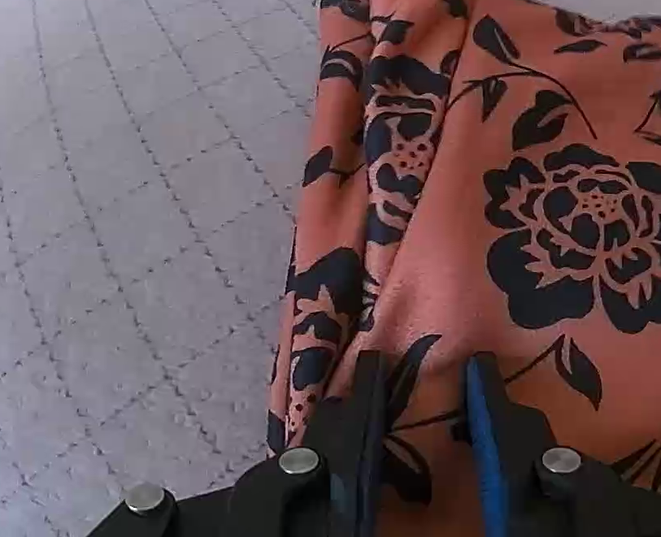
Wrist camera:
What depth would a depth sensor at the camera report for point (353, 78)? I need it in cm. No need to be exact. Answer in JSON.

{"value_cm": 17}

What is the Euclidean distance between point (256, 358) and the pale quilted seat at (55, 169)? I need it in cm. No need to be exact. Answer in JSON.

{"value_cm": 13}

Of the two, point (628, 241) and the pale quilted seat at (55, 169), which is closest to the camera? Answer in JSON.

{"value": "point (628, 241)"}

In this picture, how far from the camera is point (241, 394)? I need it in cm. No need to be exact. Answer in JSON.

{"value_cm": 16}

